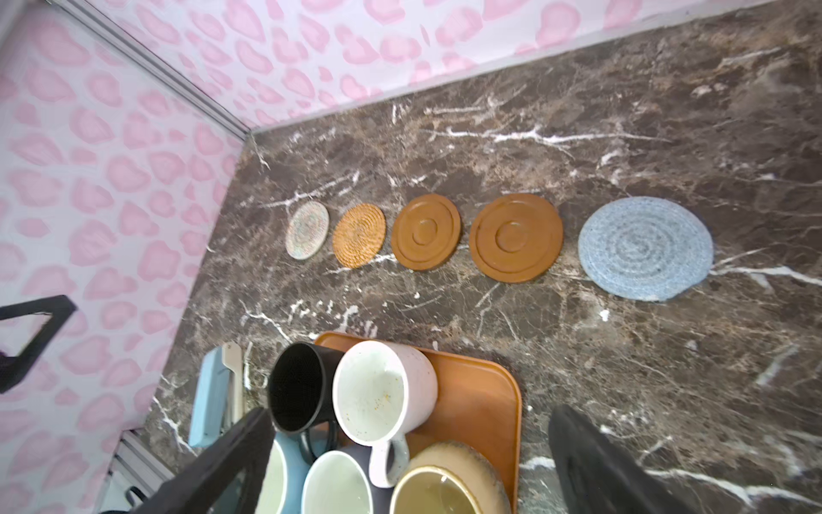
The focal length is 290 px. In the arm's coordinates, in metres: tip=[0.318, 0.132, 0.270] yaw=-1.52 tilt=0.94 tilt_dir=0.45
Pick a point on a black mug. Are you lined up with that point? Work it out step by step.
Black mug: at (301, 379)
Spot straight below the gripper: (517, 390)
Gap right in the picture ≈ -0.259 m
Gap up in the picture ≈ 0.012 m
Picture right, in the arm's axes = (cos(yaw), sin(yaw)) = (cos(-1.52), sin(-1.52)) = (0.051, -0.999)
Picture up, in the arm's axes = (-sin(yaw), cos(yaw)) = (0.999, 0.051)
Move = gap right × picture right + gap up × picture up = -0.259 × (0.051, -0.999) + 0.012 × (0.999, 0.051) = (-0.001, 0.259) m
Goal = tip + move = (0.318, 0.132) + (-0.001, 0.259) = (0.317, 0.391) m
Distance to move = √((-0.001)² + 0.259²) = 0.259 m
Lined up (within 0.02 m)? 0.259 ≥ 0.02, so no
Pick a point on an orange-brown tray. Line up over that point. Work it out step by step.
Orange-brown tray: at (478, 409)
Spot straight below the gripper: (517, 390)
Gap right in the picture ≈ -0.046 m
Gap up in the picture ≈ -0.020 m
Picture right, in the arm's axes = (cos(yaw), sin(yaw)) = (cos(-1.52), sin(-1.52)) = (0.051, -0.999)
Picture up, in the arm's axes = (-sin(yaw), cos(yaw)) = (0.999, 0.051)
Move = gap right × picture right + gap up × picture up = -0.046 × (0.051, -0.999) + (-0.020) × (0.999, 0.051) = (-0.022, 0.045) m
Goal = tip + move = (0.318, 0.132) + (-0.022, 0.045) = (0.296, 0.177) m
Distance to move = √((-0.022)² + 0.045²) = 0.050 m
Already lined up (within 0.02 m)? 0.050 ≥ 0.02, so no
